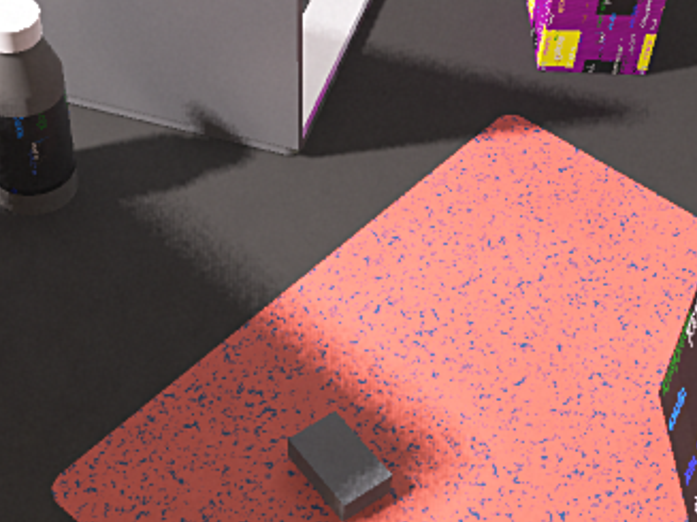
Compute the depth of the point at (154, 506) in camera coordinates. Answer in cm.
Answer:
approximately 59.4 centimeters
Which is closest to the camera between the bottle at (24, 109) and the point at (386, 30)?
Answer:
the bottle at (24, 109)
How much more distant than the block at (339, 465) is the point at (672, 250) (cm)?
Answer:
approximately 12.1 centimeters
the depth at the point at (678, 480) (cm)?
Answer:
approximately 61.6 centimeters
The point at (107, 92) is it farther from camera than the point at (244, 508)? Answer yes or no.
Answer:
yes
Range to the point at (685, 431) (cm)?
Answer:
approximately 60.6 centimeters
